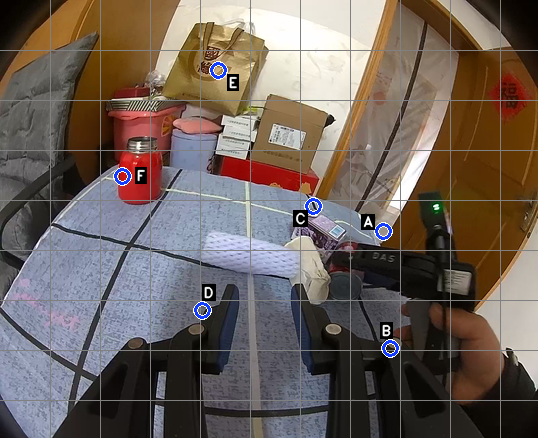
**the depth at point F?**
10.3 inches

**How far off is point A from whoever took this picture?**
59.9 inches

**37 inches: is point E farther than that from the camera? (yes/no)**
no

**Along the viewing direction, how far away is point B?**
2.4 inches

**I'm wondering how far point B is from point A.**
68.1 inches

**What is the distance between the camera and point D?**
7.4 inches

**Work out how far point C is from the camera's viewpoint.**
18.1 inches

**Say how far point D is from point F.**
9.7 inches

